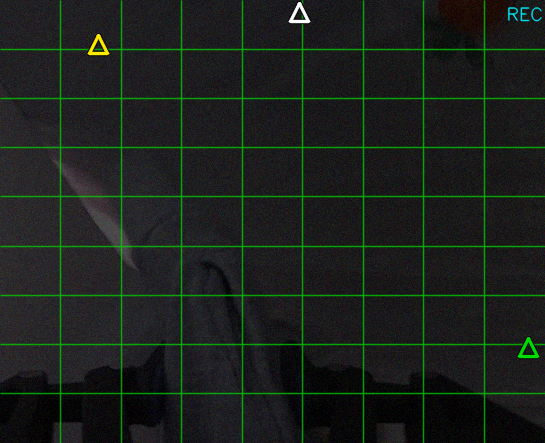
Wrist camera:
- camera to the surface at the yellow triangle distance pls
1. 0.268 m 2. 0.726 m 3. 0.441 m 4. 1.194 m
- 1
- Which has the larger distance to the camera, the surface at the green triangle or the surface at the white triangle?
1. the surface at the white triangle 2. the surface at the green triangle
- 2
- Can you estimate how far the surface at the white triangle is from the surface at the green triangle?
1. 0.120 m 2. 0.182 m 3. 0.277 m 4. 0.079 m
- 3
